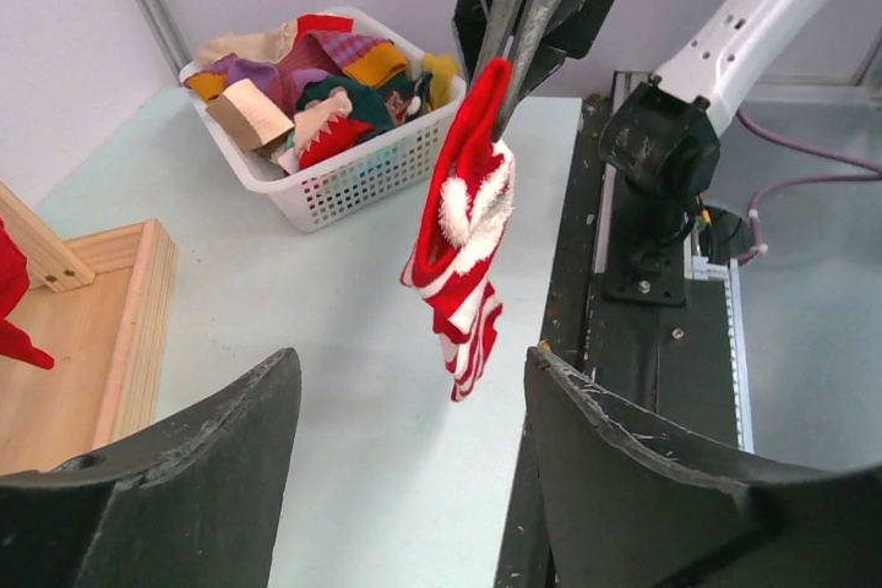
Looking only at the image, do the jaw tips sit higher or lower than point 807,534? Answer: Higher.
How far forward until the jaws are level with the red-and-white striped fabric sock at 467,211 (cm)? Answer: 6.0 cm.
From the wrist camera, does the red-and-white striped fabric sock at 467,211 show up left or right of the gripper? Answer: Right.
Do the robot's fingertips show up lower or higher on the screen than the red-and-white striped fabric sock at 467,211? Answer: Lower.
